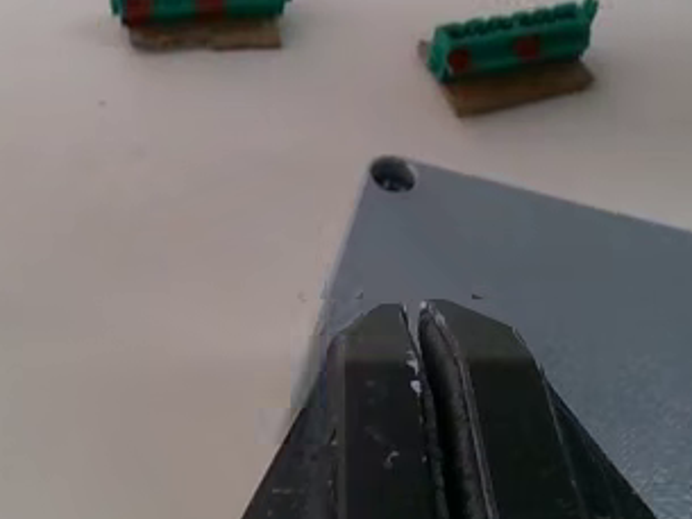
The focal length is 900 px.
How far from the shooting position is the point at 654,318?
0.12 meters

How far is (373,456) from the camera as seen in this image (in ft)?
0.22

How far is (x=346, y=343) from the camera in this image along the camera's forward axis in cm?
8.4

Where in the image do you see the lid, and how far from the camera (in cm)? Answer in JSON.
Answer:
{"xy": [668, 402], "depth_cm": 11.7}

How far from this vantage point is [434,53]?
21.1 centimetres

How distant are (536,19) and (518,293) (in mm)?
114

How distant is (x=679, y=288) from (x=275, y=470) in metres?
0.08

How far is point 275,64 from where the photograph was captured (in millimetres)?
217

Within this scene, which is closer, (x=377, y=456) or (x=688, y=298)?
(x=377, y=456)

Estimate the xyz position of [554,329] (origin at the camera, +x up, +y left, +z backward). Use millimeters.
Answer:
(-9, -27, -118)

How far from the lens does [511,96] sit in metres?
0.21

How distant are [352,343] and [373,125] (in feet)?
0.43

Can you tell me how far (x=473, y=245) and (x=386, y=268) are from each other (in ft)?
0.04

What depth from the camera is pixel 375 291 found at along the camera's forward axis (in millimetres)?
116

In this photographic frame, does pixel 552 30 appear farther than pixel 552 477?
Yes

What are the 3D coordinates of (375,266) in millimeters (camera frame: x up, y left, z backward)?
(-1, -4, -120)

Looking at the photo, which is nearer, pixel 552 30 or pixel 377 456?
pixel 377 456

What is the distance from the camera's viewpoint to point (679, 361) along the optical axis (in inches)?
4.73
